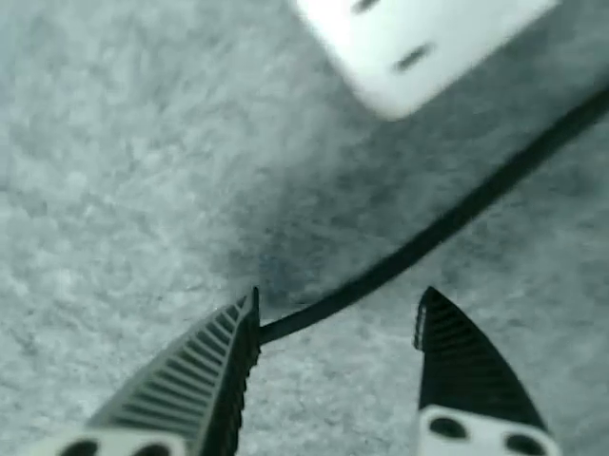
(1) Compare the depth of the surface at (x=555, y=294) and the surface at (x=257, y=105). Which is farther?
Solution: surface at (x=555, y=294)
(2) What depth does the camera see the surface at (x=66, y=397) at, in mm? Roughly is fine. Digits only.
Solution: 129
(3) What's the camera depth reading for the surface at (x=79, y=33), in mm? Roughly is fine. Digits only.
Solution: 81
